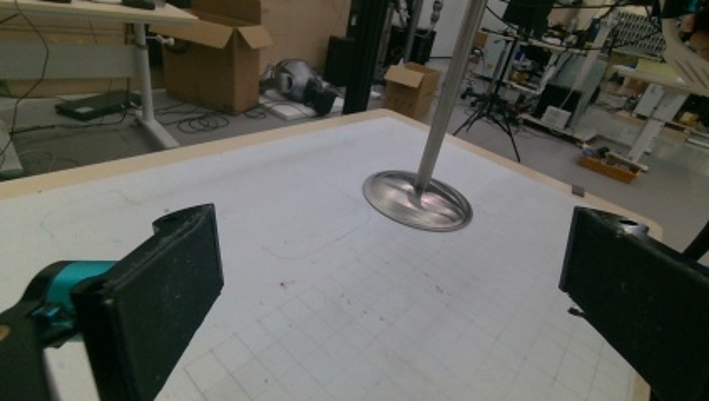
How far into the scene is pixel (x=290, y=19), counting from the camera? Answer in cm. 288.0cm.
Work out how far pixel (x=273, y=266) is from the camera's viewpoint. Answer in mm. 332mm.
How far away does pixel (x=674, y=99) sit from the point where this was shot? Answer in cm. 296.6cm.
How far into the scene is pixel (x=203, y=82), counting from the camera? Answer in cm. 225.5cm.
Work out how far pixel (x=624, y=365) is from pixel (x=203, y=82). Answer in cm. 243.8cm.
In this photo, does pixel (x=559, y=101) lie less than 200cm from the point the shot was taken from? No.
